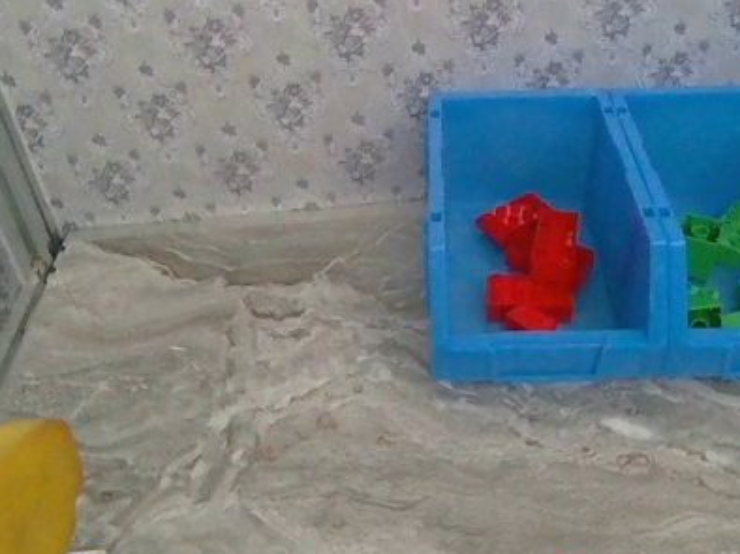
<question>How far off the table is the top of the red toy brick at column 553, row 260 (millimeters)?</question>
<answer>around 54 millimeters</answer>
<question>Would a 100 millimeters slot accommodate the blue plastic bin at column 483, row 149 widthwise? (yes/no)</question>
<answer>no</answer>
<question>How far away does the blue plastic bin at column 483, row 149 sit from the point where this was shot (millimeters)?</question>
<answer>around 650 millimeters</answer>
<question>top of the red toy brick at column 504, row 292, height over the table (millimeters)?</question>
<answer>around 28 millimeters</answer>
